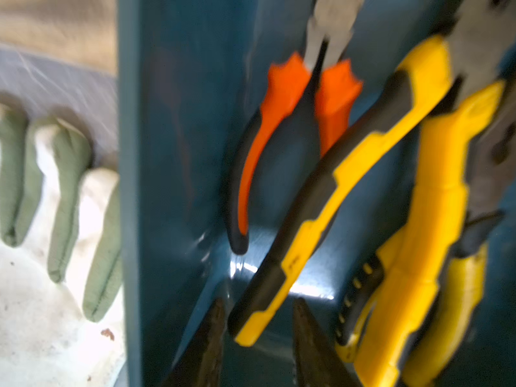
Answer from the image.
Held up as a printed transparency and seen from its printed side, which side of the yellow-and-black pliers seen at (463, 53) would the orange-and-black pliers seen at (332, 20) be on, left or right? Left.
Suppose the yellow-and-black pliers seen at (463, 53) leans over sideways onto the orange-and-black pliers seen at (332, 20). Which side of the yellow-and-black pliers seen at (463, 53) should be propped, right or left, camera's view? Left.
